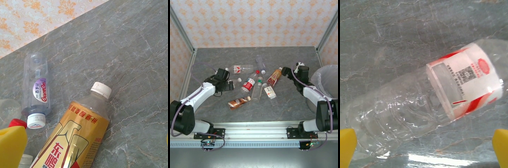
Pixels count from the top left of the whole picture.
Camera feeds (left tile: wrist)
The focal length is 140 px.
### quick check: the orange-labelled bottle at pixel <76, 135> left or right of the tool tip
Left, that's it.

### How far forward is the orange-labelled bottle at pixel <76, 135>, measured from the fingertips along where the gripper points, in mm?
About 60 mm along the axis.

